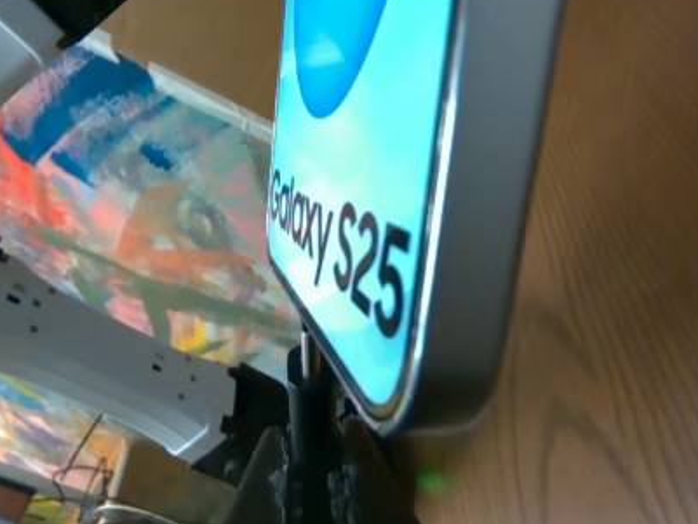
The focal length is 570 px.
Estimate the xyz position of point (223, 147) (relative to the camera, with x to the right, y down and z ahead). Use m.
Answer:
(-0.210, -0.191, 0.925)

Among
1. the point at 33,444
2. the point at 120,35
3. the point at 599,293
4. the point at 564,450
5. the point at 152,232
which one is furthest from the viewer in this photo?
the point at 33,444

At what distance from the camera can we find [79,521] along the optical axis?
1.47 m

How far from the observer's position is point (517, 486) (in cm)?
37.9

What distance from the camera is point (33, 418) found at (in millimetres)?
1532

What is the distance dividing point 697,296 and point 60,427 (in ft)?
5.51

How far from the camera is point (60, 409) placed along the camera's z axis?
4.938 ft

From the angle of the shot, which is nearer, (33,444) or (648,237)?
(648,237)

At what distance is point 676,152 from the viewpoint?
376 millimetres

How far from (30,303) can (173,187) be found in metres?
0.65

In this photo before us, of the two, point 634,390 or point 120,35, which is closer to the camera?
point 634,390

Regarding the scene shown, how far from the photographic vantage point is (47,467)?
1.74 m

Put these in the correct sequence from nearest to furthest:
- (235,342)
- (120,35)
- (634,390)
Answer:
(634,390) < (120,35) < (235,342)

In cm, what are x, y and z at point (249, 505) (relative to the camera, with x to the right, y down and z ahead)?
(-1.2, 2.9, 6.7)

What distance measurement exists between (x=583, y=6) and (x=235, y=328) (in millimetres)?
940

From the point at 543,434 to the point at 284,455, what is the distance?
33.6 centimetres

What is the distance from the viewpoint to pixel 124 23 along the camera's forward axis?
0.77 meters

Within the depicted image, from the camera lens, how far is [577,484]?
343 mm

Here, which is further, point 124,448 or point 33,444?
point 33,444

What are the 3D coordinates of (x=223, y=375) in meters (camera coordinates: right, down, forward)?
(-0.100, 0.090, 0.442)

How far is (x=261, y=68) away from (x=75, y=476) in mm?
1483

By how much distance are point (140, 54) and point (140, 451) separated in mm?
1137

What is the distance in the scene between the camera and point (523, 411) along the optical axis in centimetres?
40.0
